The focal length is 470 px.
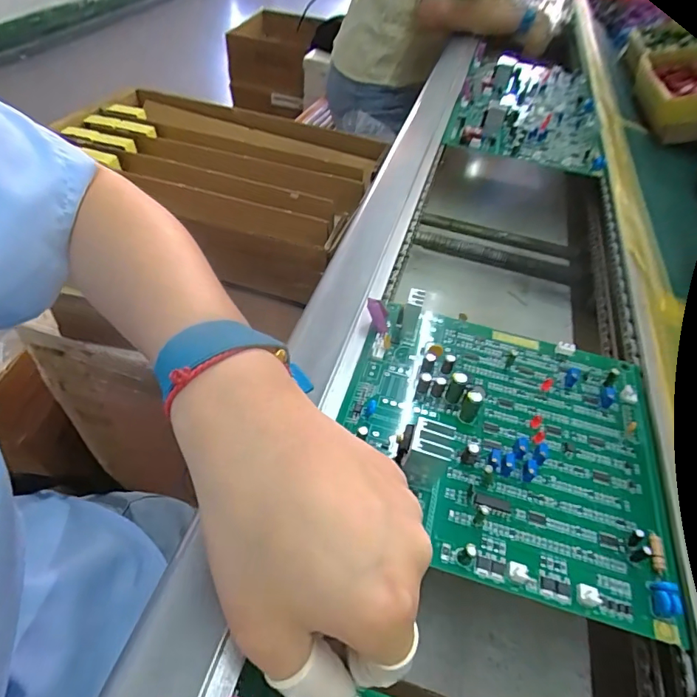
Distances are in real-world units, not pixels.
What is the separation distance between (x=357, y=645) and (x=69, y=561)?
0.822 feet

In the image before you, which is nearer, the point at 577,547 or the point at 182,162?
the point at 577,547

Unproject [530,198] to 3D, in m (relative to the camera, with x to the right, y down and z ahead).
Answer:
(0.287, -0.237, 0.733)

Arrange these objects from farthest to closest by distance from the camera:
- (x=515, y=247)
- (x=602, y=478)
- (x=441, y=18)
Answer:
(x=441, y=18) → (x=515, y=247) → (x=602, y=478)

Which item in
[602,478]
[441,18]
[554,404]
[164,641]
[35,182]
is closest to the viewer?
[164,641]

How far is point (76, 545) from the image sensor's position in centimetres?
32.5

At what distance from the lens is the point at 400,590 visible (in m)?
0.147

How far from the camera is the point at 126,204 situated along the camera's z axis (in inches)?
9.55

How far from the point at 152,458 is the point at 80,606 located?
48.7 cm

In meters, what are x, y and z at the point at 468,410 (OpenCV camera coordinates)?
(0.075, 0.039, 0.290)

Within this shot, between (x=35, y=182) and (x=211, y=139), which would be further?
(x=211, y=139)

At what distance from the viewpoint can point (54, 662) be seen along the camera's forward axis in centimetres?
25.7

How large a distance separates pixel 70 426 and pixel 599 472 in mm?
802

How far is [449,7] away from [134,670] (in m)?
1.034

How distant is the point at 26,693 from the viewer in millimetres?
240

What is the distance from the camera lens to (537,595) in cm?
22.3

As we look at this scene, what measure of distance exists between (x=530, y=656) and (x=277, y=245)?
361 millimetres

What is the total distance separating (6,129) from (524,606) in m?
0.405

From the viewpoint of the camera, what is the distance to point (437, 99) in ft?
1.977

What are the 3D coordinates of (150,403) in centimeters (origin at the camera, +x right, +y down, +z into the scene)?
(-27.6, 7.7, 65.1)

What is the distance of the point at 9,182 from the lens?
0.208 metres

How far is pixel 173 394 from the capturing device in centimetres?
16.6

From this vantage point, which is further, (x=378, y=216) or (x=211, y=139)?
(x=211, y=139)
